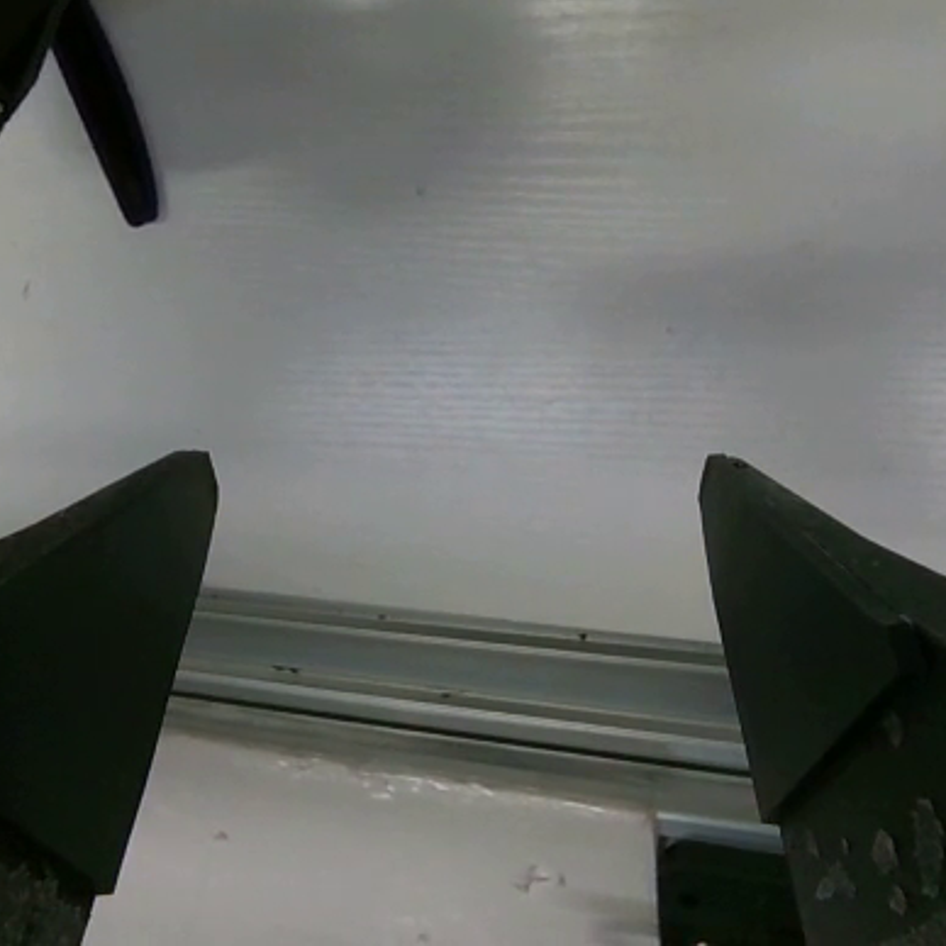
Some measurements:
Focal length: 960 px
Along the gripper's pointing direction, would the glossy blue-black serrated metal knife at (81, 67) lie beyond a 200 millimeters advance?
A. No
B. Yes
A.
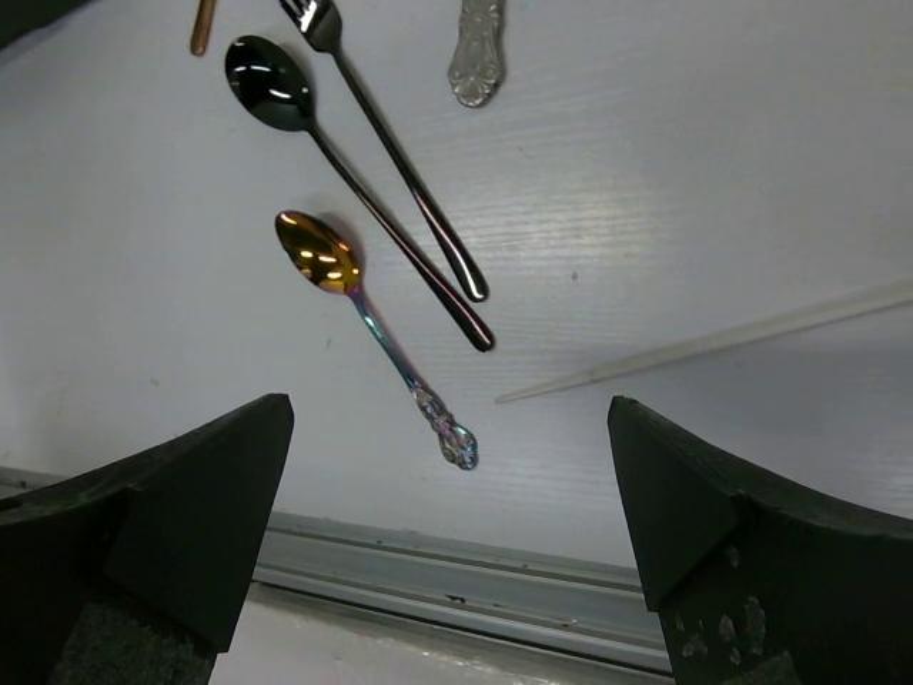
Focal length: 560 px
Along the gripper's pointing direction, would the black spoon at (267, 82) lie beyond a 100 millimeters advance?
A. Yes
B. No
A.
